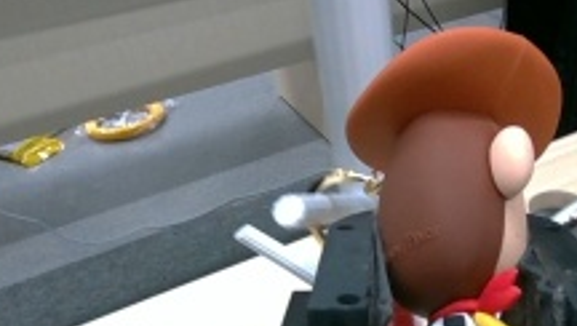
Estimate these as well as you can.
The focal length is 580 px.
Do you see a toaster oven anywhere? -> No, none in view.
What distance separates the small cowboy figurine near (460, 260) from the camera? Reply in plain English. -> Around 0.089 meters.
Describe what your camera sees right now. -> A figurine with brown hair and an orange-brown hat fills the right side of the view, seen from behind and held near dark gripper-like parts. Behind it are a pale upright post and a white rod, and on the left two yellow items, which look like they have clear plastic around them, rest on a grey surface.
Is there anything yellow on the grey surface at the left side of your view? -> Yes, there are yellow items lying on the grey surface at the left.
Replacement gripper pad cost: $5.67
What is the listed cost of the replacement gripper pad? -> $5.67
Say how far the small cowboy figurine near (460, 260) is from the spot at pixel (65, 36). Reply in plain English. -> Roughly 1.367 meters in a straight line.
